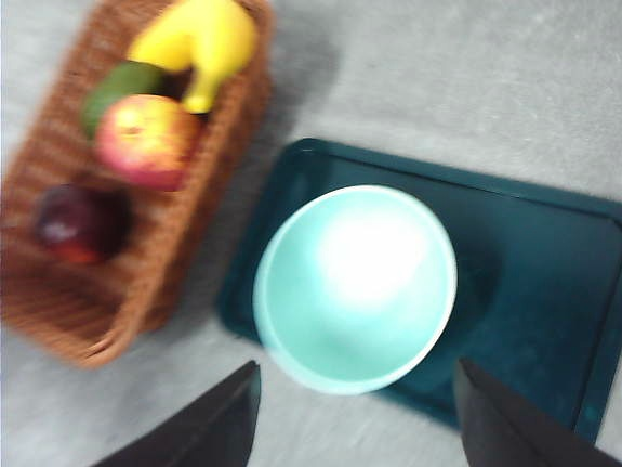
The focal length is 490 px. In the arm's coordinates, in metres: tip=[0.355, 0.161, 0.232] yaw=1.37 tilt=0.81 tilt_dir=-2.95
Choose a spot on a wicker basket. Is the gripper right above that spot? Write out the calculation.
Wicker basket: at (163, 272)
Spot straight below the gripper: (474, 418)
Error right in the picture ≈ -0.188 m
Error up in the picture ≈ 0.090 m
Picture right, in the arm's axes = (cos(yaw), sin(yaw)) = (cos(1.37), sin(1.37)) = (0.199, 0.980)
Picture up, in the arm's axes = (-sin(yaw), cos(yaw)) = (-0.980, 0.199)
Move = error right * picture right + error up * picture up = -0.188 * (0.199, 0.980) + 0.090 * (-0.980, 0.199) = (-0.126, -0.166) m
New position = tip + move = (0.355, 0.161) + (-0.126, -0.166) = (0.229, -0.005) m
Distance to move = sqrt((-0.126)^2 + (-0.166)^2) = 0.208 m
Lined up (within 0.02 m)? 0.208 >= 0.02, so no
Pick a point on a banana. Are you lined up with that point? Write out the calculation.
Banana: at (200, 44)
Spot straight below the gripper: (474, 418)
Error right in the picture ≈ -0.141 m
Error up in the picture ≈ 0.225 m
Picture right, in the arm's axes = (cos(yaw), sin(yaw)) = (cos(1.37), sin(1.37)) = (0.199, 0.980)
Picture up, in the arm's axes = (-sin(yaw), cos(yaw)) = (-0.980, 0.199)
Move = error right * picture right + error up * picture up = -0.141 * (0.199, 0.980) + 0.225 * (-0.980, 0.199) = (-0.249, -0.093) m
New position = tip + move = (0.355, 0.161) + (-0.249, -0.093) = (0.106, 0.068) m
Distance to move = sqrt((-0.249)^2 + (-0.093)^2) = 0.266 m
Lined up (within 0.02 m)? 0.266 >= 0.02, so no
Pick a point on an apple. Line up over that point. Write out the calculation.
Apple: at (146, 142)
Spot straight below the gripper: (474, 418)
Error right in the picture ≈ -0.201 m
Error up in the picture ≈ 0.182 m
Picture right, in the arm's axes = (cos(yaw), sin(yaw)) = (cos(1.37), sin(1.37)) = (0.199, 0.980)
Picture up, in the arm's axes = (-sin(yaw), cos(yaw)) = (-0.980, 0.199)
Move = error right * picture right + error up * picture up = -0.201 * (0.199, 0.980) + 0.182 * (-0.980, 0.199) = (-0.218, -0.161) m
New position = tip + move = (0.355, 0.161) + (-0.218, -0.161) = (0.137, 0.000) m
Distance to move = sqrt((-0.218)^2 + (-0.161)^2) = 0.271 m
Lined up before the move (within 0.02 m)? 0.271 >= 0.02, so no
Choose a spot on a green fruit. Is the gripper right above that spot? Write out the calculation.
Green fruit: at (122, 86)
Spot straight below the gripper: (474, 418)
Error right in the picture ≈ -0.236 m
Error up in the picture ≈ 0.241 m
Picture right, in the arm's axes = (cos(yaw), sin(yaw)) = (cos(1.37), sin(1.37)) = (0.199, 0.980)
Picture up, in the arm's axes = (-sin(yaw), cos(yaw)) = (-0.980, 0.199)
Move = error right * picture right + error up * picture up = -0.236 * (0.199, 0.980) + 0.241 * (-0.980, 0.199) = (-0.283, -0.183) m
New position = tip + move = (0.355, 0.161) + (-0.283, -0.183) = (0.072, -0.022) m
Distance to move = sqrt((-0.283)^2 + (-0.183)^2) = 0.337 m
Lined up (within 0.02 m)? 0.337 >= 0.02, so no
